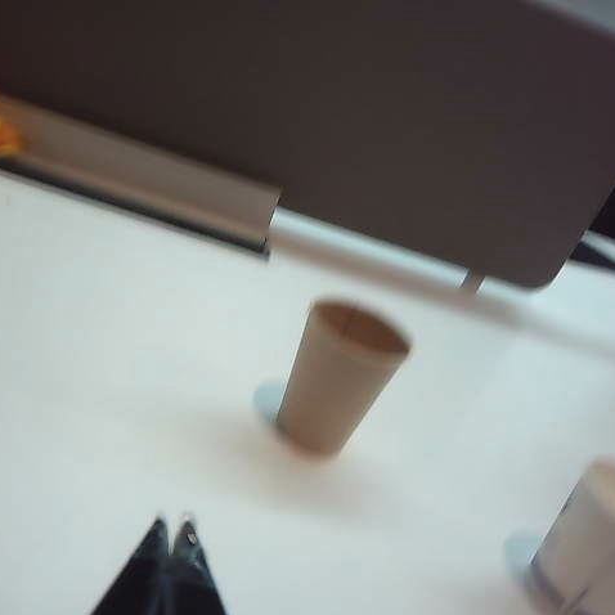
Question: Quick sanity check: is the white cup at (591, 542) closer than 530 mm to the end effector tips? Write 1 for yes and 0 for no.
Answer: 1

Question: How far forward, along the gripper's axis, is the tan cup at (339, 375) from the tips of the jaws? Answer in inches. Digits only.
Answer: 9.6

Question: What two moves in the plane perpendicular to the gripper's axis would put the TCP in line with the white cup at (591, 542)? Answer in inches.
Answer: 8.6 right, then 8.1 down

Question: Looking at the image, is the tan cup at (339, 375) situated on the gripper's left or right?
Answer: right

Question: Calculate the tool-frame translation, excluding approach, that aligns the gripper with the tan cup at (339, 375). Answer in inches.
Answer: 3.1 right, then 5.4 down

